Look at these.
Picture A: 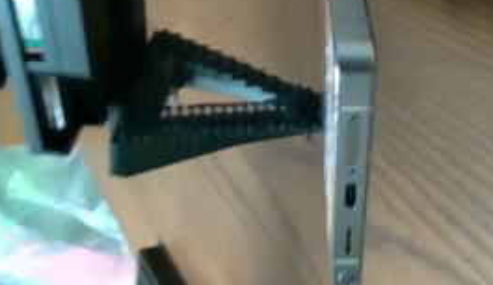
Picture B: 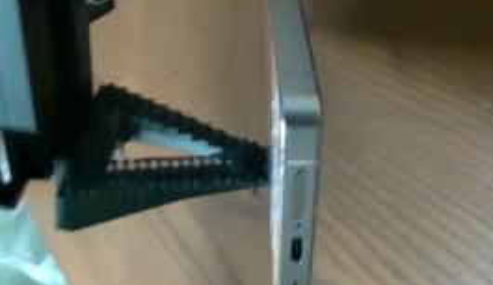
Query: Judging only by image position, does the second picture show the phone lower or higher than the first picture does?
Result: Lower.
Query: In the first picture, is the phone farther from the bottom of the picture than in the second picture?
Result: Yes.
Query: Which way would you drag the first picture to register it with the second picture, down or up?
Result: Down.
